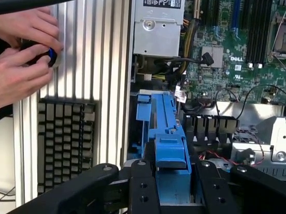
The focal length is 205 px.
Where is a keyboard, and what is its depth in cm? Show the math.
Pixel: (65, 141)
Edges: (37, 147), (93, 147)
Size in pixels = 93 - 37 = 56 px
Physical size: about 12.0 cm
Depth = focal length * physical size / size in pixels = 205 * 12.0 / 56 = 43.9 cm
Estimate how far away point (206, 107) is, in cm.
45.0
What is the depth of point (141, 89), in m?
0.305
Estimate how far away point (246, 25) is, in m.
0.418
